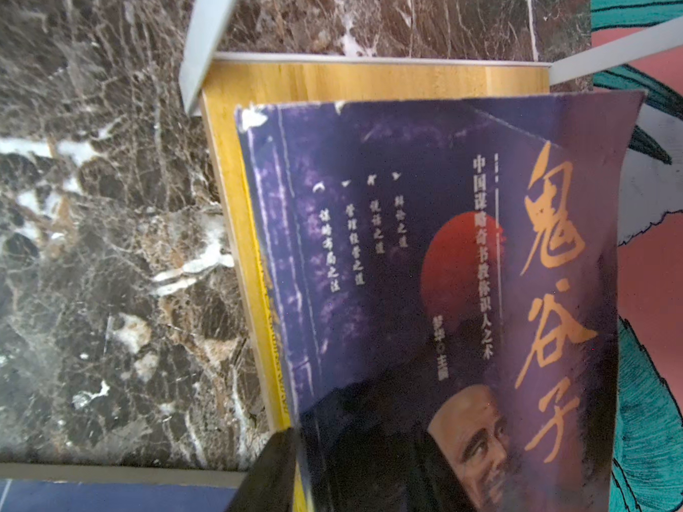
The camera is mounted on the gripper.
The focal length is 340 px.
Q1. How far from the camera would you say the point at (68, 79) is, in inches?
A1. 4.9

Q2. Distance of the purple book seen at (445, 256) from the lens, in inches?
A2. 4.3

Q3. Kindly provide the distance between the point at (672, 38) and the purple book seen at (445, 256). Use inches.
A3. 6.2

Q4. Calculate the distance from the point at (116, 163) to the point at (108, 429). Use inches.
A4. 3.9

Q5. How much extra depth does the point at (672, 38) have over the point at (42, 123), in inches?
A5. 1.3

